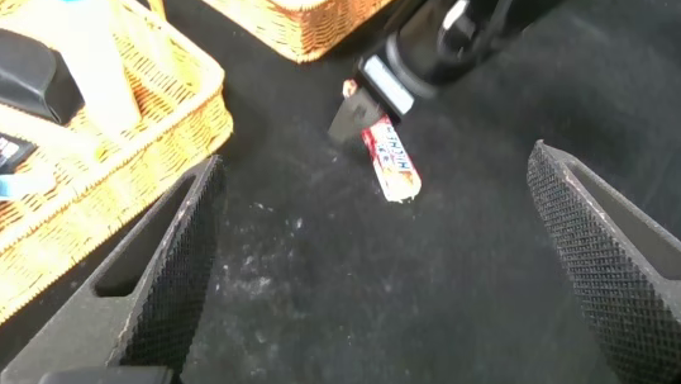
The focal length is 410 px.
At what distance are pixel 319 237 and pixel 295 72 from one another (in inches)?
7.21

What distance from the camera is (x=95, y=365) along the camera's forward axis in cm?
6.4

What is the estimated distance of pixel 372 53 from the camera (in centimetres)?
27.5

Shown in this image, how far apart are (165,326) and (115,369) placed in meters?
0.02

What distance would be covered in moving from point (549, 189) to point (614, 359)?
42 millimetres

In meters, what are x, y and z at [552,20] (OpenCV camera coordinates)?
(0.257, -0.207, 0.481)

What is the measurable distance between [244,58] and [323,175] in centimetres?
16.4

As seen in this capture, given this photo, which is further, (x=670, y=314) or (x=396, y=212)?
(x=396, y=212)

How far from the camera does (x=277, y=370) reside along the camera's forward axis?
285mm

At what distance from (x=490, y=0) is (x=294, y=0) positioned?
0.23 m

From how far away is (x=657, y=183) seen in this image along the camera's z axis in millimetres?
375

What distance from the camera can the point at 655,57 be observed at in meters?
0.46

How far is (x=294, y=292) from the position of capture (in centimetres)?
31.1

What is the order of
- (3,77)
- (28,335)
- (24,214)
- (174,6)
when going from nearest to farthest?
(28,335) < (24,214) < (3,77) < (174,6)

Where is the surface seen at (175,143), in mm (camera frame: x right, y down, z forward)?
(-130, -38, 323)

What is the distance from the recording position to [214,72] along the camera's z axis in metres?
0.32

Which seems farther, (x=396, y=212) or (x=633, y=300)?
(x=396, y=212)

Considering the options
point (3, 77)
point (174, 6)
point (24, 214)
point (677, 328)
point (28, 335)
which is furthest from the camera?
point (174, 6)

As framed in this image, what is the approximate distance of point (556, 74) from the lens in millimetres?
437

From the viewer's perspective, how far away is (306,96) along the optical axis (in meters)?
0.40

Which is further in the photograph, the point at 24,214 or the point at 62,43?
the point at 24,214

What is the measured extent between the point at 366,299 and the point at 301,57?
252 mm

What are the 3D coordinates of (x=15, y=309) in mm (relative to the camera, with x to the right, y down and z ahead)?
(-230, 83, 293)
